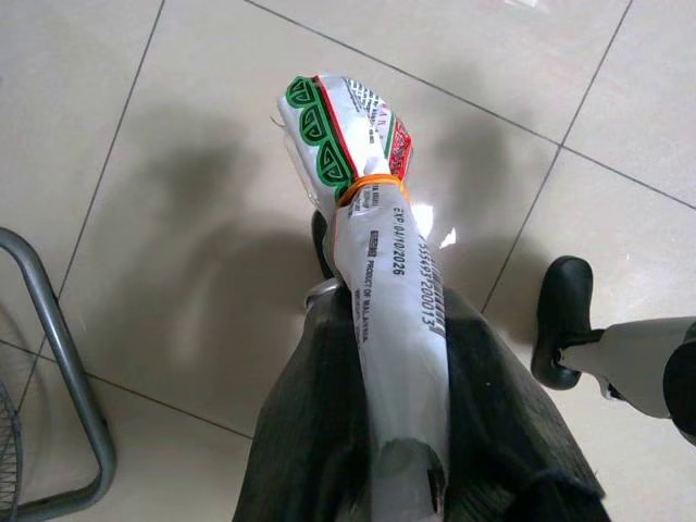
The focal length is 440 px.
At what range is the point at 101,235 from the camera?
0.60 metres

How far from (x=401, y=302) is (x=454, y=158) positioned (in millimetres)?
589

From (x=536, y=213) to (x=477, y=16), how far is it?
284 millimetres

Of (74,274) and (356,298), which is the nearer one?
(356,298)

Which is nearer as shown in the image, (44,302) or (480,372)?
(480,372)

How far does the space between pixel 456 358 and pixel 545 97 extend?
0.65 metres

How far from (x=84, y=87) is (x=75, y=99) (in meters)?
0.02

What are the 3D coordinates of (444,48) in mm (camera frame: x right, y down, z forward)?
(126, -293, 595)

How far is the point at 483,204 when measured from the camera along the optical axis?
24.80 inches

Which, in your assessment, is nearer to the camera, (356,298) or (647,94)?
(356,298)

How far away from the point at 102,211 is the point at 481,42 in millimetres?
570

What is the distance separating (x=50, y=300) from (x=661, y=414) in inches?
27.81

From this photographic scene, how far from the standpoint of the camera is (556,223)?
2.094 ft

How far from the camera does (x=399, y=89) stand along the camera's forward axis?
0.60m

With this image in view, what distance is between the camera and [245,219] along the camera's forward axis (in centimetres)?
61.7

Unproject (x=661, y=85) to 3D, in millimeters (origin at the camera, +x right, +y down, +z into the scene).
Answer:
(439, -252, 616)

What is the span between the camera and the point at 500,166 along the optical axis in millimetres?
624

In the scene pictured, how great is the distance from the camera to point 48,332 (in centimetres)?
58.3

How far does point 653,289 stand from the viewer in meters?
0.66

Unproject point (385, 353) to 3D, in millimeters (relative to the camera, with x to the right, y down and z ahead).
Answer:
(5, 13, 63)

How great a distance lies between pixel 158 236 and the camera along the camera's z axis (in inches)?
24.08
